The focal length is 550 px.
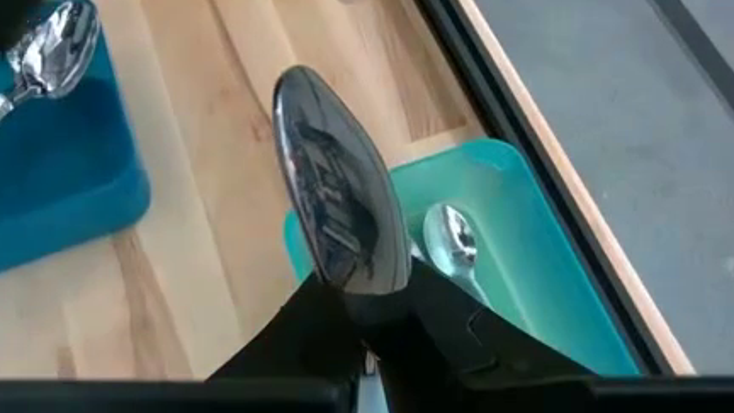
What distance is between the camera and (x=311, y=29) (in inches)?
14.77

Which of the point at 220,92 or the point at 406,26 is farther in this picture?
the point at 406,26

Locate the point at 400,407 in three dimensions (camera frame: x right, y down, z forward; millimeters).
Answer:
(5, 30, 85)

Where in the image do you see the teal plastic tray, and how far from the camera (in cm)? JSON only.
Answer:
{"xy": [556, 279], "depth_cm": 29.0}

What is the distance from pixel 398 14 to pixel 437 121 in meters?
0.088

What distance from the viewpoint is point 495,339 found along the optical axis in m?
0.069

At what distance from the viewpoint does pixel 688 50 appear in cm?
149.0

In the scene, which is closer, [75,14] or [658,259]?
[75,14]

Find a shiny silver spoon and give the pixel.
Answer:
(330, 203)

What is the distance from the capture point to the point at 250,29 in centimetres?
37.0

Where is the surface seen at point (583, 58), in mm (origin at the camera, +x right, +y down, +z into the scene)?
(550, -378, 1436)

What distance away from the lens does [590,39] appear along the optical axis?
1.460 meters

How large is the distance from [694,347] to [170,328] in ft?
3.954

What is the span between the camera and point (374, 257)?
0.086 meters

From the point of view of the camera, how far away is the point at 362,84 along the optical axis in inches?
14.32

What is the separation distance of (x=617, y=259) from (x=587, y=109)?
3.776 ft

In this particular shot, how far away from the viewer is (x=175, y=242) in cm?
31.3

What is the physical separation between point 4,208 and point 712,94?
5.246 feet

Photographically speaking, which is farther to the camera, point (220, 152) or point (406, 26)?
point (406, 26)
